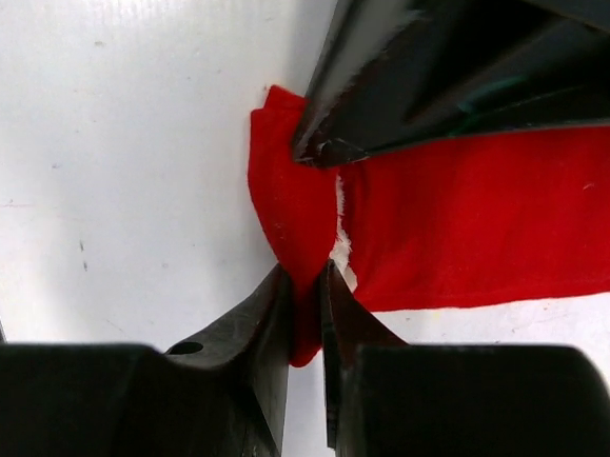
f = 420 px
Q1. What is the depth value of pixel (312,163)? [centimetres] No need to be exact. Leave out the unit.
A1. 13

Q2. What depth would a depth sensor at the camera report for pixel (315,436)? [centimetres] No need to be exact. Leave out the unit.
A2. 20

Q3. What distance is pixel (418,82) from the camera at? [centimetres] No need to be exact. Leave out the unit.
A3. 9

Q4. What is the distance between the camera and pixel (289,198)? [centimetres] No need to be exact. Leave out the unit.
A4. 13

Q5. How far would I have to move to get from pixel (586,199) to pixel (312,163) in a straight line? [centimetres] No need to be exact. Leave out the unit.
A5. 11

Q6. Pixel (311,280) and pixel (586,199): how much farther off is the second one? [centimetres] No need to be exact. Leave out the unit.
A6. 2

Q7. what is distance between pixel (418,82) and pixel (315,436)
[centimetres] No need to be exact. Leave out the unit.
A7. 17

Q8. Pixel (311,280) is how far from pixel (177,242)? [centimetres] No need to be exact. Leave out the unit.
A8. 5

